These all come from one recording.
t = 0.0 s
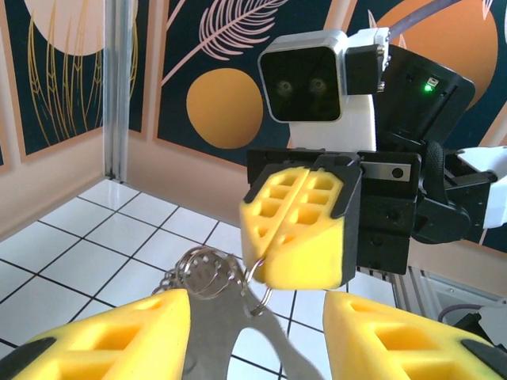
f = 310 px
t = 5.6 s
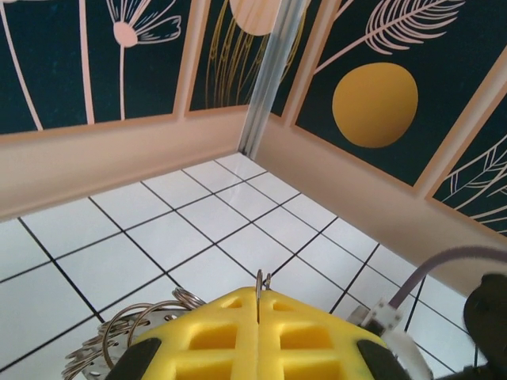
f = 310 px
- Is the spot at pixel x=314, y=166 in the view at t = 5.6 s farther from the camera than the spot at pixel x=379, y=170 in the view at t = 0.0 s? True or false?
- True.
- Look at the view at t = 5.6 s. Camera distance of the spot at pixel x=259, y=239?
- 54.9 cm.
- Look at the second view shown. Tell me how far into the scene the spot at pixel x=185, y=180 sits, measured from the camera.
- 63.3 cm.
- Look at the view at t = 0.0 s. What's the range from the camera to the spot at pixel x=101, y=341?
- 7.1 cm.
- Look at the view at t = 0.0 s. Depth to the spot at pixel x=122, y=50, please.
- 66.9 cm.
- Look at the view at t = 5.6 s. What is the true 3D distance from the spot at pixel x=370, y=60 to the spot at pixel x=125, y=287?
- 61.8 cm.
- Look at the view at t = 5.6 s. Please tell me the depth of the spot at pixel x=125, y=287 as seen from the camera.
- 39.5 cm.
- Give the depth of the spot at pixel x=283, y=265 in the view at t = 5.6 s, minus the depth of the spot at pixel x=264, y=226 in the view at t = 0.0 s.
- 37.6 cm.
